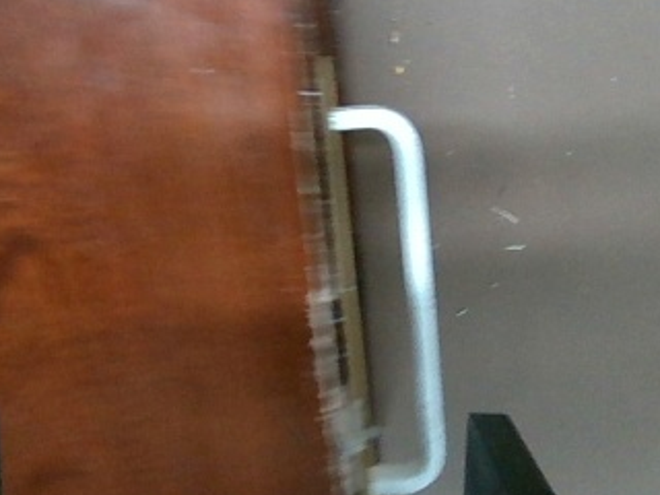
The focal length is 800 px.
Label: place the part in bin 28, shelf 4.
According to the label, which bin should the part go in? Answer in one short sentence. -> The part should go in bin 28.
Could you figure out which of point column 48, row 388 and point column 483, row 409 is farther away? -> point column 483, row 409
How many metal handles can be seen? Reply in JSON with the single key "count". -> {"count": 1}
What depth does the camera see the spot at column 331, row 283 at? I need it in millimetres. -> 273
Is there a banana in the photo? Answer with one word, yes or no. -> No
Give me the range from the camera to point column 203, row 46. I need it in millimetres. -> 243
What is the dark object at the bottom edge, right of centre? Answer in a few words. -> Probably a gripper finger
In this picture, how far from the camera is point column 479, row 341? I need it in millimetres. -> 499
